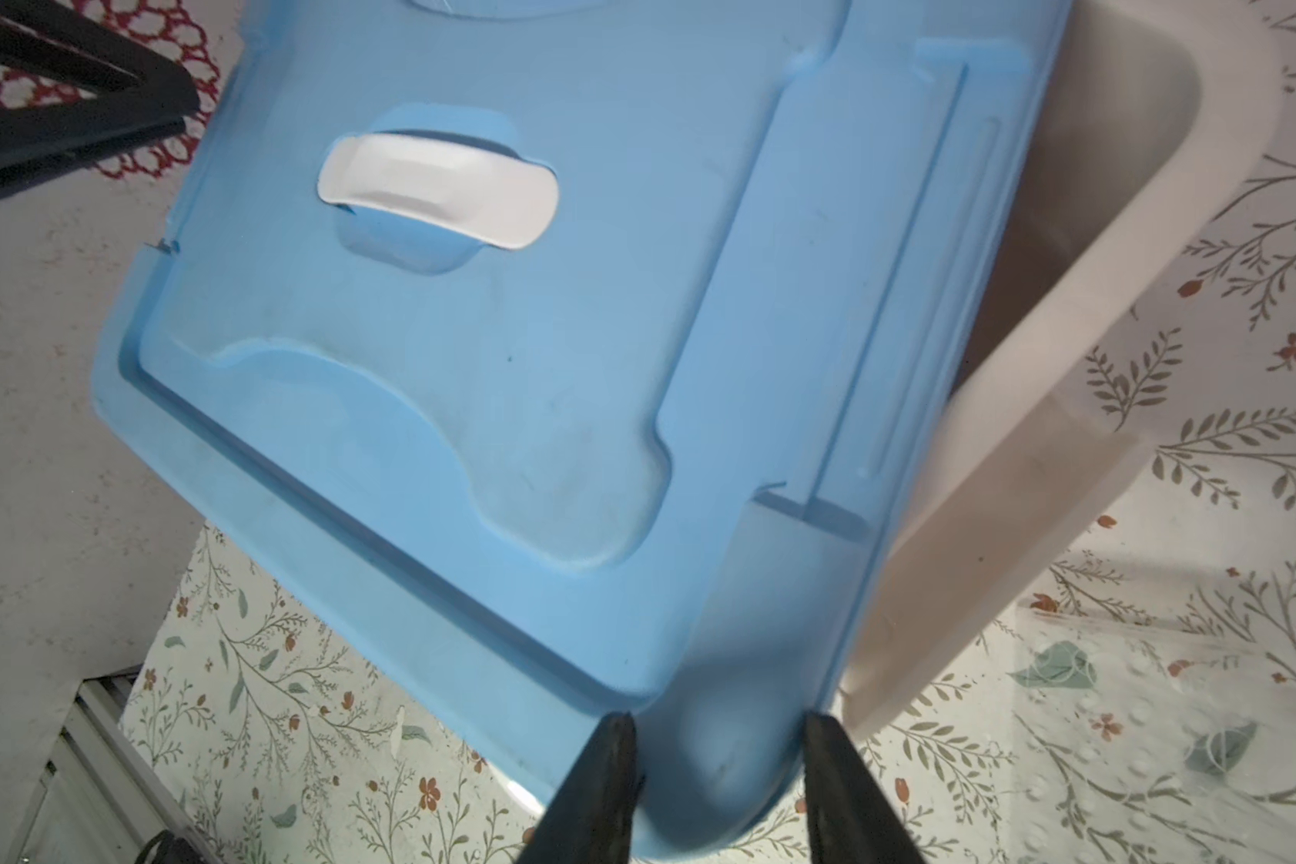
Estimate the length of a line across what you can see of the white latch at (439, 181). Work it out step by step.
Real span ≈ 2.5 cm
Edge pixels: (429, 223), (450, 141)
Span in pixels = √((450 − 429)² + (223 − 141)²) = 85 px
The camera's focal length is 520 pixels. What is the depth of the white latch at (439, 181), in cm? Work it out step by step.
Depth = focal length × real span ÷ span in pixels = 520 × 2.5 ÷ 85 = 15.3 cm
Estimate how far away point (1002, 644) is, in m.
0.24
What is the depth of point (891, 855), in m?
0.06
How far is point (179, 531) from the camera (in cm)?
52.3
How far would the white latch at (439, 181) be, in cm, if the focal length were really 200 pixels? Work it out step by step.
Depth = focal length × real span ÷ span in pixels = 200 × 2.5 ÷ 85 = 5.9 cm
